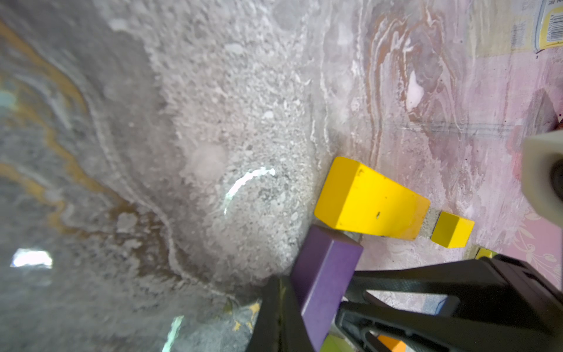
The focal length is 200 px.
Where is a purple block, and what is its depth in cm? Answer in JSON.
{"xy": [329, 254], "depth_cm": 8.9}
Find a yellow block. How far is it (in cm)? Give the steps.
Pixel: (364, 203)
Endpoints: (361, 232), (384, 176)
Span in pixels = √((384 − 361)² + (232 − 176)²) = 61 px
Physical span ≈ 2.8 cm
Depth = focal length × physical span ÷ span in pixels = 200 × 2.8 ÷ 61 = 9.2 cm
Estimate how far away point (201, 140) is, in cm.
6.4
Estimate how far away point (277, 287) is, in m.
0.08
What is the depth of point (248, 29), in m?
0.06
